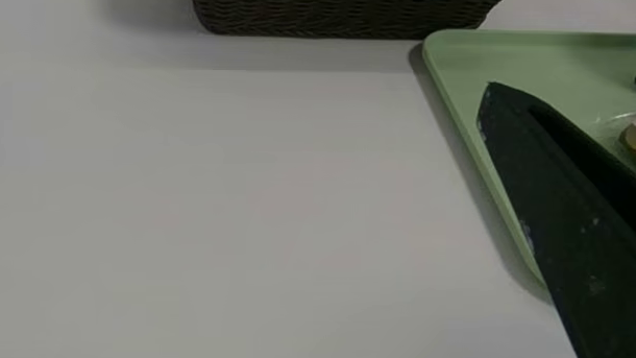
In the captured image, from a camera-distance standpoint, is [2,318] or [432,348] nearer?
[2,318]

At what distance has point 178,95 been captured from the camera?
0.475m

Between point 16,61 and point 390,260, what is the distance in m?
0.308

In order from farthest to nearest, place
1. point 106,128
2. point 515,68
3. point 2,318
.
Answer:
point 515,68
point 106,128
point 2,318

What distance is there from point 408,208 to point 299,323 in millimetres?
111

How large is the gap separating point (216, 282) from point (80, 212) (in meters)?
0.092

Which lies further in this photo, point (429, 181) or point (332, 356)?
point (429, 181)

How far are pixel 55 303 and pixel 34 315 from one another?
1.2cm

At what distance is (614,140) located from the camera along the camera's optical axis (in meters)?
0.507

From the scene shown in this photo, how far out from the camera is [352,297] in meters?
0.372

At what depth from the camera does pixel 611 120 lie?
0.526 meters

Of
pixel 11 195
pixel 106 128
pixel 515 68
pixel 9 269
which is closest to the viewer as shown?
pixel 9 269

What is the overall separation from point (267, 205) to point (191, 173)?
0.172 ft

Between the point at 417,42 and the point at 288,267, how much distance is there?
0.271 meters

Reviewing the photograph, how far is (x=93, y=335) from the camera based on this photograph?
1.067 ft

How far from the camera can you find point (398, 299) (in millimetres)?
377

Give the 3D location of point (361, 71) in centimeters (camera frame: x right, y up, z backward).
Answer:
(3.1, 8.3, -53.1)

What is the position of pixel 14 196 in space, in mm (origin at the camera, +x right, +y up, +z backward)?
(-181, -12, -379)

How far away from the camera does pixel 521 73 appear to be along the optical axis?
0.556 meters

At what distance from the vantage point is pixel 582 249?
103 millimetres

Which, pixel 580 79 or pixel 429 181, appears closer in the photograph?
pixel 429 181

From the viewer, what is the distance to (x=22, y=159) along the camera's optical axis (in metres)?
0.403

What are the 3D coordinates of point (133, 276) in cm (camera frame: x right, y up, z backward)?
(-9.9, -5.2, -35.5)
